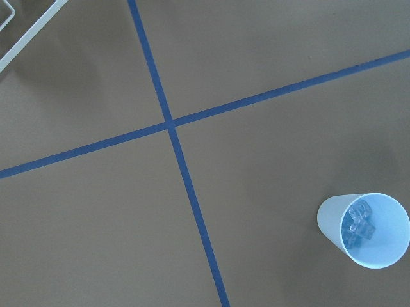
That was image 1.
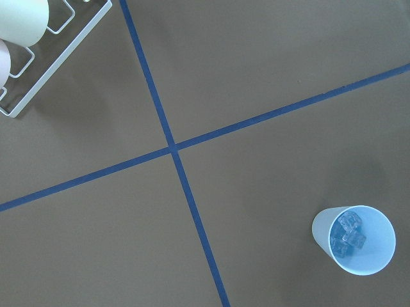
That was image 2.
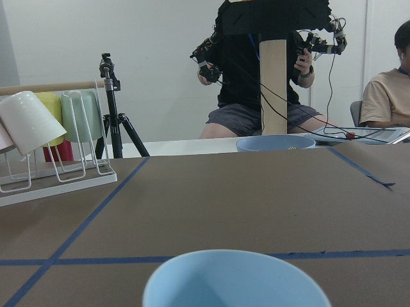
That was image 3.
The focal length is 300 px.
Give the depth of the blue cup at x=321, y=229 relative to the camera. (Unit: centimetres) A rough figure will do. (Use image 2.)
Approximately 37 cm.
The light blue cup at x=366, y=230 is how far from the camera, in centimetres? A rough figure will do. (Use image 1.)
Approximately 36 cm.
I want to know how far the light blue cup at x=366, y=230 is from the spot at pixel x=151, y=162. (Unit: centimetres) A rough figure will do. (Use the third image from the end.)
Approximately 28 cm.
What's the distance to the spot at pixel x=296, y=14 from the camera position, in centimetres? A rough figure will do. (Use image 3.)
Approximately 113 cm.
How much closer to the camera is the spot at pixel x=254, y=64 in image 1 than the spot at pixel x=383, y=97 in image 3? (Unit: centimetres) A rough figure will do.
109 cm.
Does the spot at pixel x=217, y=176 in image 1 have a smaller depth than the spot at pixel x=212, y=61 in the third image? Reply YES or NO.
YES.
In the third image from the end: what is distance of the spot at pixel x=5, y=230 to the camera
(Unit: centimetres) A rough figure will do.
Approximately 37 cm.
